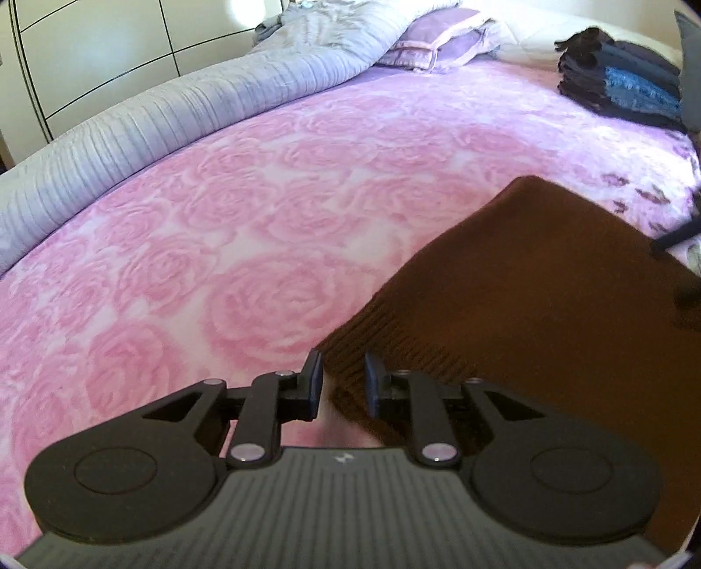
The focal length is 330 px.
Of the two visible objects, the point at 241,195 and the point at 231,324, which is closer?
the point at 231,324

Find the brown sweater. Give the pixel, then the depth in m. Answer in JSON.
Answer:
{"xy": [547, 298], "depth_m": 0.164}

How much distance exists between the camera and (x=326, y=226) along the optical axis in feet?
0.97

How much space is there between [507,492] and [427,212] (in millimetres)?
271

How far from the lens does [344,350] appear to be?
16.0 cm

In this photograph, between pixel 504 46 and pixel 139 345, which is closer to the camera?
pixel 139 345

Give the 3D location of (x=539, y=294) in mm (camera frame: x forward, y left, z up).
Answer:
(168, -111, -8)

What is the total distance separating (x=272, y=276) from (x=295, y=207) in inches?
4.06

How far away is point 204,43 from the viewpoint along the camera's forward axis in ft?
4.62

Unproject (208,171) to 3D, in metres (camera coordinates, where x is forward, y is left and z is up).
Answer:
(0.438, 0.208, 0.164)

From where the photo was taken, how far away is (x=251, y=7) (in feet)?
4.65

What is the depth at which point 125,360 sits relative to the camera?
0.685 feet

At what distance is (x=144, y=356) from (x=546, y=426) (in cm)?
25.1

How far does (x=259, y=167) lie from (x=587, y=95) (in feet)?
2.46

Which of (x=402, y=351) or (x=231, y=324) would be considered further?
(x=231, y=324)

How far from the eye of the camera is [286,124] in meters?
0.55

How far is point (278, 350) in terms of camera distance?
202mm

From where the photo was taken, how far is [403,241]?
26.6 cm
